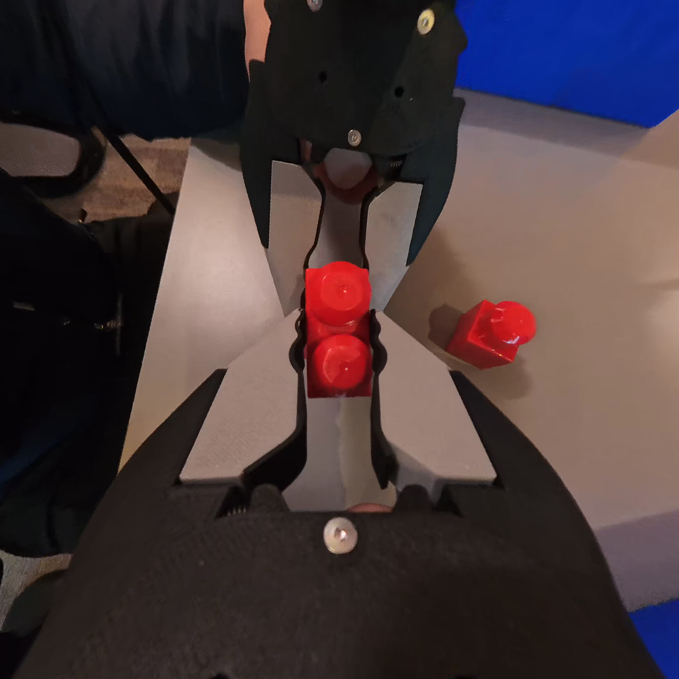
The surface at <216, 62> or the surface at <594, 232>, which one's closer? Answer: The surface at <216, 62>.
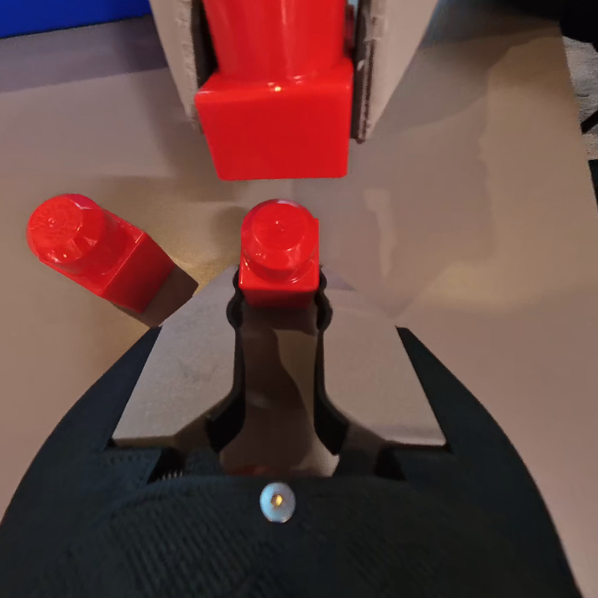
The surface at <420, 25> or the surface at <21, 264>, which one's closer? Answer: The surface at <420, 25>.
